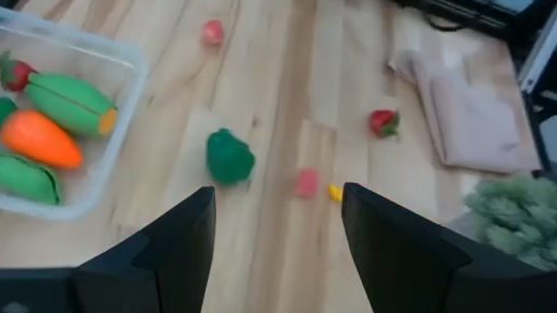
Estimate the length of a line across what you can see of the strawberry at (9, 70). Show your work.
True span ≈ 2.7 cm
Endpoints: (0, 83), (18, 60)
Span in the image = √((18 - 0)² + (83 - 60)²) = 29 px
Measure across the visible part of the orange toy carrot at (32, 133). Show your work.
True span ≈ 3.8 cm
Endpoints: (22, 155), (42, 114)
Span in the image = √((42 - 22)² + (155 - 114)²) = 46 px
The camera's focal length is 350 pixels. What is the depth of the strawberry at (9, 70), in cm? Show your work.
Depth = focal length · true span / span in the image = 350 · 2.7 / 29 = 32.6 cm
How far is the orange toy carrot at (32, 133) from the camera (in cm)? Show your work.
Depth = focal length · true span / span in the image = 350 · 3.8 / 46 = 28.9 cm
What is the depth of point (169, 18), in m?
0.448
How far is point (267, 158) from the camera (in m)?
0.389
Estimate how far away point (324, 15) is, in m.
0.530
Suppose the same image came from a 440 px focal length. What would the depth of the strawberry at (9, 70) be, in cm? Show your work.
Depth = focal length · true span / span in the image = 440 · 2.7 / 29 = 41.0 cm
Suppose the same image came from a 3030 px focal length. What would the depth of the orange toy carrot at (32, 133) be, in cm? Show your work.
Depth = focal length · true span / span in the image = 3030 · 3.8 / 46 = 250.3 cm
